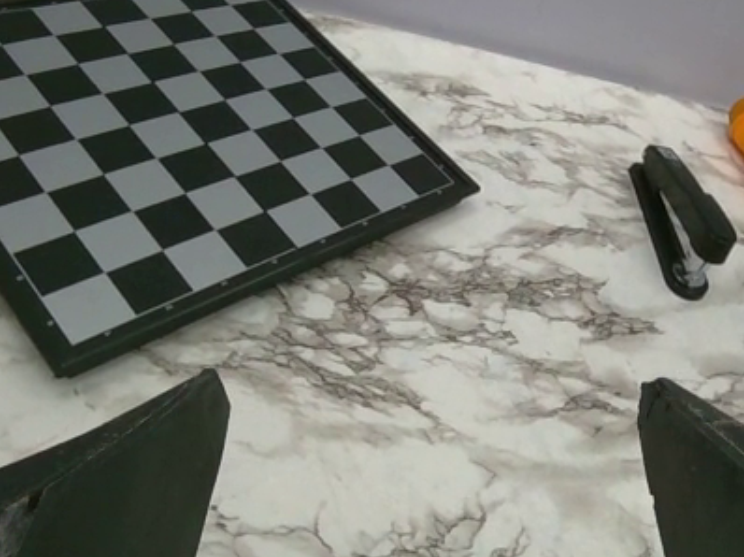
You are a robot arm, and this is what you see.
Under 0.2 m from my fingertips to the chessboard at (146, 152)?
No
